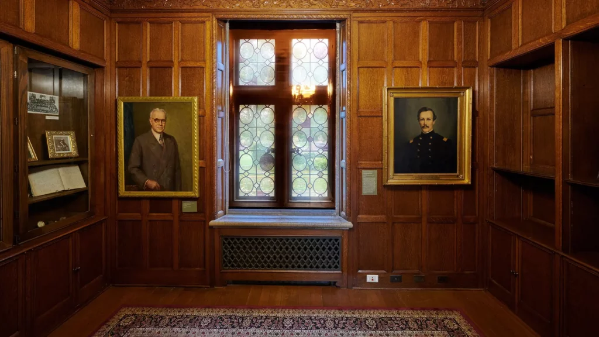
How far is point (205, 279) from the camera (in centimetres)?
365

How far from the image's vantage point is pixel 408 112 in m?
3.52

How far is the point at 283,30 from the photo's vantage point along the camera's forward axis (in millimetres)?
4035

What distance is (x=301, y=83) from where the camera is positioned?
13.3ft

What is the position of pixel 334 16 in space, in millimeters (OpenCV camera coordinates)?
(363, -1589, 3609)

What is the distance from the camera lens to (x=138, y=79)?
3.62 metres

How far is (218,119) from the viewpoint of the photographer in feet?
12.1

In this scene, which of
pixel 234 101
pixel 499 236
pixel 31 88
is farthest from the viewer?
pixel 234 101

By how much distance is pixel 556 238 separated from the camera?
2.61m

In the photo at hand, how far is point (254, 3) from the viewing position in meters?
3.61

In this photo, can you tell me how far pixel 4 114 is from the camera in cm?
243

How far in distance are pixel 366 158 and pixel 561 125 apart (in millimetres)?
1651

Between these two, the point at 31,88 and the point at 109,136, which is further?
the point at 109,136

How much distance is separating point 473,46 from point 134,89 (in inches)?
140

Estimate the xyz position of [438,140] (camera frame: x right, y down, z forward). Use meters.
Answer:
(1.42, -0.28, 3.53)

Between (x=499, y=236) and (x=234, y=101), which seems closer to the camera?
(x=499, y=236)

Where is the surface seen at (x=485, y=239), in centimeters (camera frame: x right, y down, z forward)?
(193, 74, 359)

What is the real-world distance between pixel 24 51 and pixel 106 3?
1260 mm

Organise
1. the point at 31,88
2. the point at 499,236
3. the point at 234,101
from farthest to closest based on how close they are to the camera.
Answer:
1. the point at 234,101
2. the point at 499,236
3. the point at 31,88

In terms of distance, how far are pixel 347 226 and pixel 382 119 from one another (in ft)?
3.80

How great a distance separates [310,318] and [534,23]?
10.1 ft

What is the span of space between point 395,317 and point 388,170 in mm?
1386

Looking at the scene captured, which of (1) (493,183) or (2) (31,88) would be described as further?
(1) (493,183)
